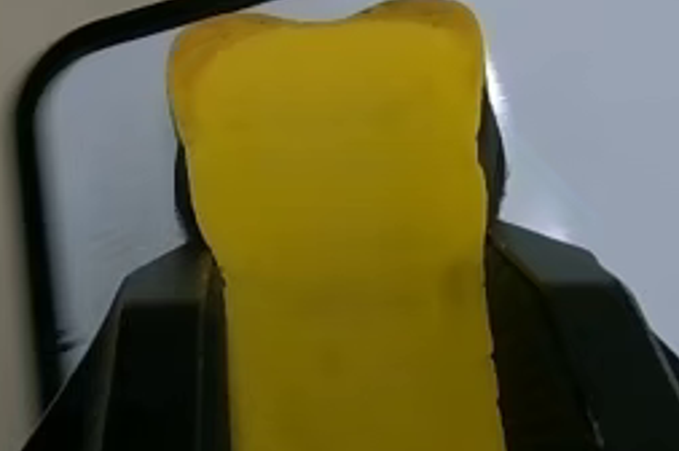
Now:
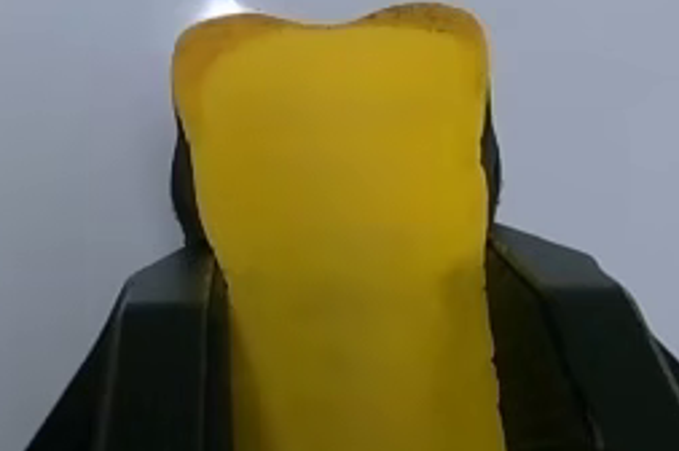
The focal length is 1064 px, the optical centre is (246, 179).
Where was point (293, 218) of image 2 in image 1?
moved
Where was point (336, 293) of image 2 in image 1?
moved
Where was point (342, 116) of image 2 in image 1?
moved
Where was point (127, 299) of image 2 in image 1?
on the gripper
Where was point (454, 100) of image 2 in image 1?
moved
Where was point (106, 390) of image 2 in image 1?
on the gripper
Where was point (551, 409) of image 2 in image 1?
on the gripper
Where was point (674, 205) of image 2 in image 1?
out of view
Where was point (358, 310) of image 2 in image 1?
moved
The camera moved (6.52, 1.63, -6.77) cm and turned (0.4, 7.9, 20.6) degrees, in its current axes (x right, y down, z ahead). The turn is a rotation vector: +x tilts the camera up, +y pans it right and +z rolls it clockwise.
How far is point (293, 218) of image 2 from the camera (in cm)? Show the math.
Same point in image 1: it moved, so can't triangulate
Depth by eye ≈ 10.0 cm
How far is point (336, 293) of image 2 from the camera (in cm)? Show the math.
Same point in image 1: it moved, so can't triangulate
Depth by eye ≈ 9.6 cm
